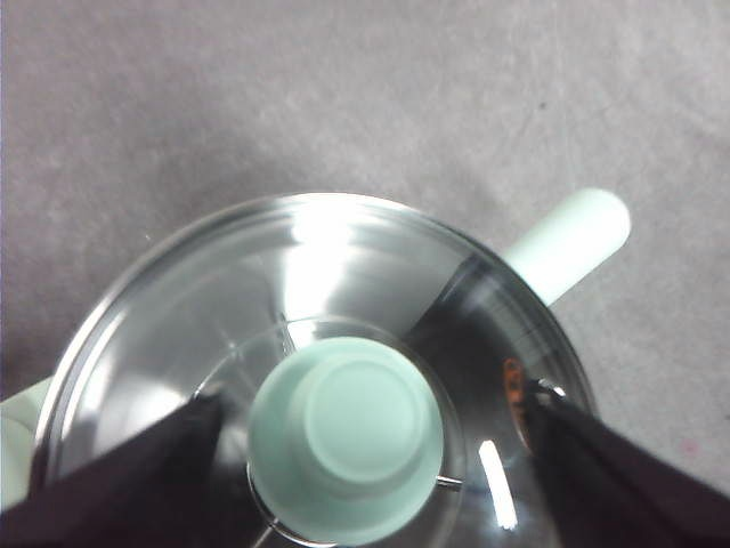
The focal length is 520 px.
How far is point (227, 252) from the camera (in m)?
0.17
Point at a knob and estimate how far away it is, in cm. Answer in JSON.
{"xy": [345, 436], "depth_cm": 10.7}
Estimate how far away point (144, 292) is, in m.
0.15
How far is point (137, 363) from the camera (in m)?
0.16
